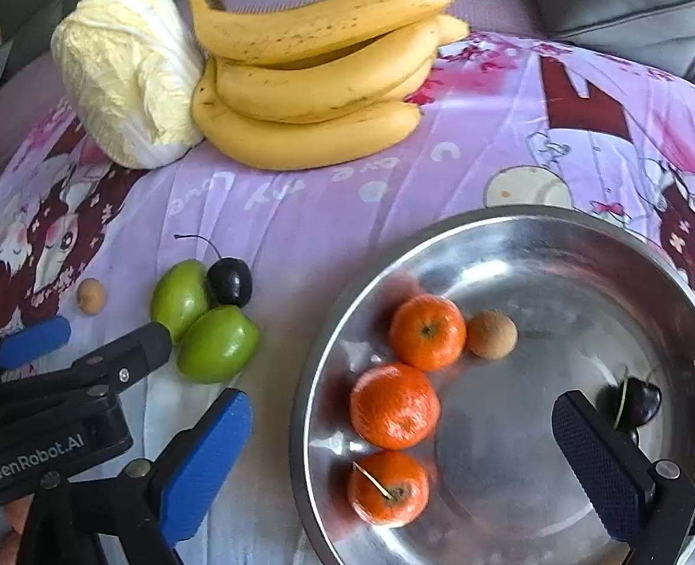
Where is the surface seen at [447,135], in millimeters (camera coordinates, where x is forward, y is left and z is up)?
(241, -70, 108)

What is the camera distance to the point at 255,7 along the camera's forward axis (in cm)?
38.8

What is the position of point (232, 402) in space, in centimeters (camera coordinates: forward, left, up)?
(9.9, 3.5, -3.5)

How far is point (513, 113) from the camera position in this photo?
24.0 cm

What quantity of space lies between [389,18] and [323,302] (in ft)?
0.60

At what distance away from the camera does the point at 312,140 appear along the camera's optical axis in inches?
9.22

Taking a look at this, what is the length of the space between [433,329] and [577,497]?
0.12m

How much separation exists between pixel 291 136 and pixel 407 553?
26.1 cm

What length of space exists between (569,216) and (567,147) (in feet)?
0.31

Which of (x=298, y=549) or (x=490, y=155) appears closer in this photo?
(x=298, y=549)

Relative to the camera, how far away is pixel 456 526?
147mm

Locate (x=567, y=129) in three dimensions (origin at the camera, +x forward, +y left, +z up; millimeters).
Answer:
(226, -167, 121)

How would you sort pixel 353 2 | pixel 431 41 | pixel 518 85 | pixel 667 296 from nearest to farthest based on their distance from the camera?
pixel 667 296 → pixel 353 2 → pixel 431 41 → pixel 518 85

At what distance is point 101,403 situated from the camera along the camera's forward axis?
0.08 m

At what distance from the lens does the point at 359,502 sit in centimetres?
14.0

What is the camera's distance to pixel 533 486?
147 mm

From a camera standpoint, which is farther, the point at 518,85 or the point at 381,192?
the point at 518,85

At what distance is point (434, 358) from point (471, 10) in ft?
1.33

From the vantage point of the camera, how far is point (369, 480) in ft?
0.46

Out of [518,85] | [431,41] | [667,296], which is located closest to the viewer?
[667,296]

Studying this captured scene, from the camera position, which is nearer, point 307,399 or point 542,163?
point 307,399

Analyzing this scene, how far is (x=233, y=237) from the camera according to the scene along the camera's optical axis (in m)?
0.24

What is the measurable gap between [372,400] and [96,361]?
0.11 metres
